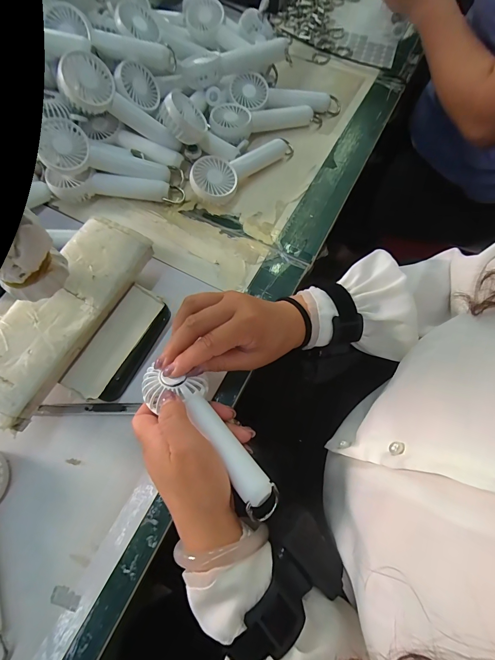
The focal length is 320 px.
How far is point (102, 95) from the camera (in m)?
0.381
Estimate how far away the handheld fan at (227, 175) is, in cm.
41.6
